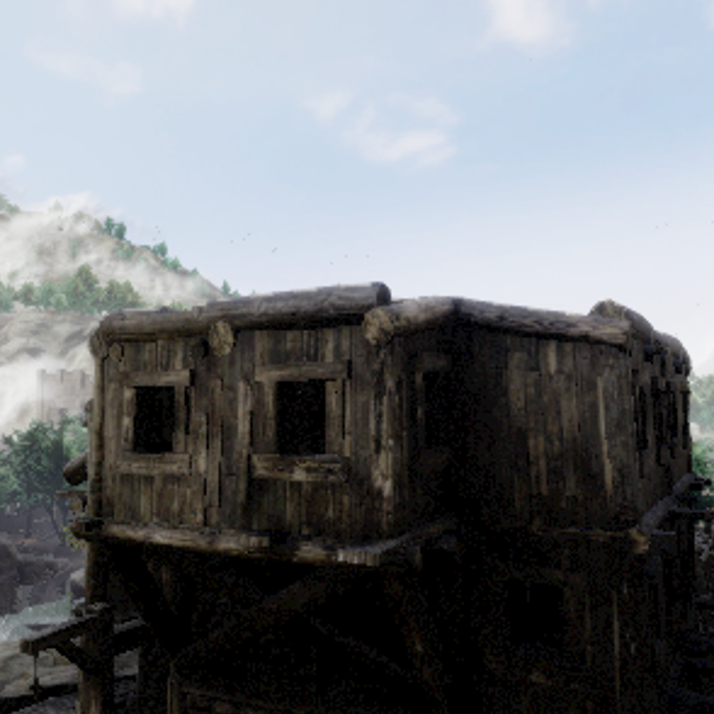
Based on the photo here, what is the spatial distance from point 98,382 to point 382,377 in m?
4.50

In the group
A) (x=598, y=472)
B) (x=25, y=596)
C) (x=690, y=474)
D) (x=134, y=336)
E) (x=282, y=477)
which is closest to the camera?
(x=282, y=477)

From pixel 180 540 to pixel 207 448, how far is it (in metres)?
1.28

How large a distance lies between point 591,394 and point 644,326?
6.28 ft

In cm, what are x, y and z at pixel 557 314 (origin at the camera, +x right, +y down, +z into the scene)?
(264, -52, 1066)

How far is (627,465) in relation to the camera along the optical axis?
10028 mm

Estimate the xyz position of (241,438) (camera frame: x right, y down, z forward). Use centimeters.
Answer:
(-150, 108, 983)

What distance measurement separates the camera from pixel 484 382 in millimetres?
10995

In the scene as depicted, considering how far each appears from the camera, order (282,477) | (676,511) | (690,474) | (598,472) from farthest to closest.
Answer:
1. (690,474)
2. (676,511)
3. (598,472)
4. (282,477)

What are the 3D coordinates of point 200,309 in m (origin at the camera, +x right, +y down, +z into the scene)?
(-2.13, -0.60, 10.39)

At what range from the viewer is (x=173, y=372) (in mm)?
10428

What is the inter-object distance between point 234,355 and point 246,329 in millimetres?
393

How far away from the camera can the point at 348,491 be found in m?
9.12

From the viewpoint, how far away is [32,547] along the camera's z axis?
223ft

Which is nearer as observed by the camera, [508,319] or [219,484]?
[219,484]

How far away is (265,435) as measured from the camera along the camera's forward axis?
973cm

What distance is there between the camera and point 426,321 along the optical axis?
1007 cm

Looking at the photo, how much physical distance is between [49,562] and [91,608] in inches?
2202

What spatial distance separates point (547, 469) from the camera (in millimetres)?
10431

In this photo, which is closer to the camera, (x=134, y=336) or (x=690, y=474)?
(x=134, y=336)

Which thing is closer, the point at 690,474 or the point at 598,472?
the point at 598,472

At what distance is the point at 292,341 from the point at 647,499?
5.63 meters

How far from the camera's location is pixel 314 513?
9.30 m
